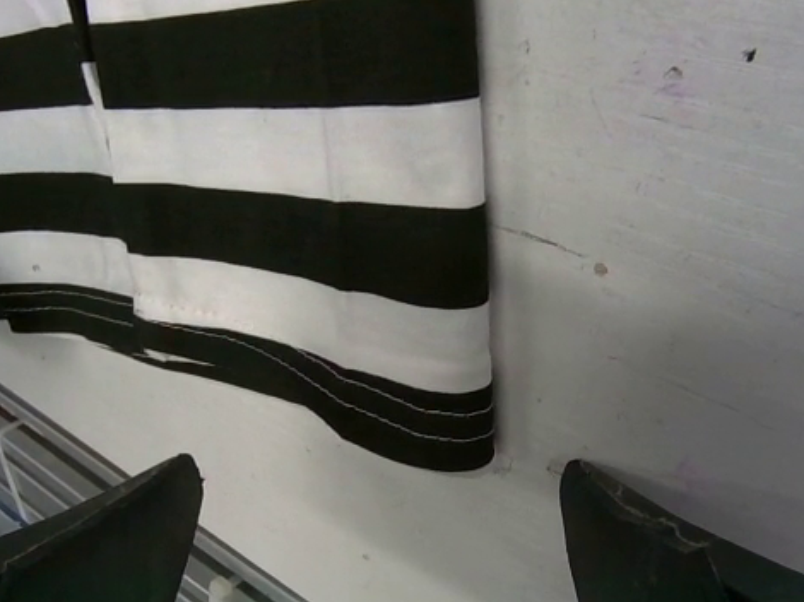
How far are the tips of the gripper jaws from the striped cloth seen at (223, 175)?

8.7 centimetres

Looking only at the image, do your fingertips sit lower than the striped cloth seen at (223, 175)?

yes

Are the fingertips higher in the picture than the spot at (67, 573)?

yes

